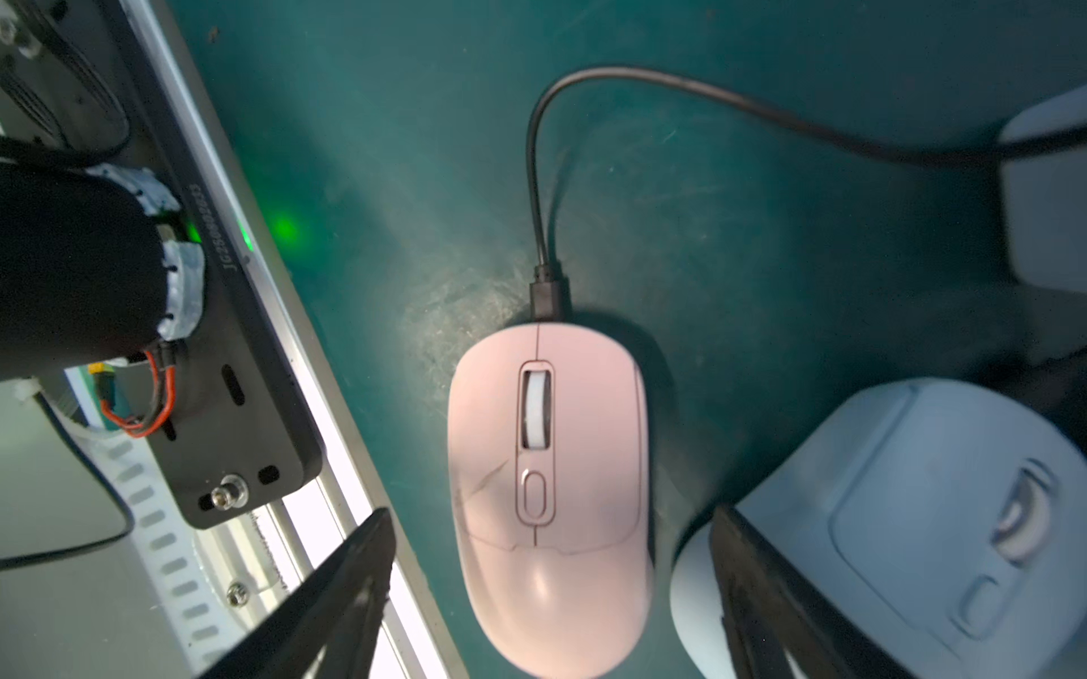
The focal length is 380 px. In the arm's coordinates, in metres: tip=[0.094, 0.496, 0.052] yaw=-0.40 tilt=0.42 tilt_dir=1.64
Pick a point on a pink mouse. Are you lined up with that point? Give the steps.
Pink mouse: at (550, 499)
Going straight down, the gripper lands at: (546, 536)
Error right in the image: about 0.001 m
Error up in the image: about 0.008 m
Image right, in the arm's axes = (cos(yaw), sin(yaw)) = (cos(-0.40), sin(-0.40)) = (0.921, -0.389)
Image up, in the arm's axes = (-sin(yaw), cos(yaw)) = (0.389, 0.921)
Move = error right * image right + error up * image up = 0.001 * (0.921, -0.389) + 0.008 * (0.389, 0.921) = (0.004, 0.007) m
New position = tip + move = (0.094, 0.496) + (0.004, 0.007) = (0.098, 0.503) m
Distance to move = sqrt(0.004^2 + 0.007^2) = 0.008 m
Lined up (within 0.02 m)? 0.008 < 0.02, so yes
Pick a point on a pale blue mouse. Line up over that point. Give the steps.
Pale blue mouse: at (912, 499)
Going straight down, the gripper lands at: (546, 536)
Error right in the image: about 0.085 m
Error up in the image: about 0.013 m
Image right, in the arm's axes = (cos(yaw), sin(yaw)) = (cos(-0.40), sin(-0.40)) = (0.921, -0.389)
Image up, in the arm's axes = (-sin(yaw), cos(yaw)) = (0.389, 0.921)
Move = error right * image right + error up * image up = 0.085 * (0.921, -0.389) + 0.013 * (0.389, 0.921) = (0.083, -0.021) m
New position = tip + move = (0.094, 0.496) + (0.083, -0.021) = (0.177, 0.475) m
Distance to move = sqrt(0.083^2 + (-0.021)^2) = 0.086 m
Lined up to begin with (within 0.02 m)? 0.086 >= 0.02, so no
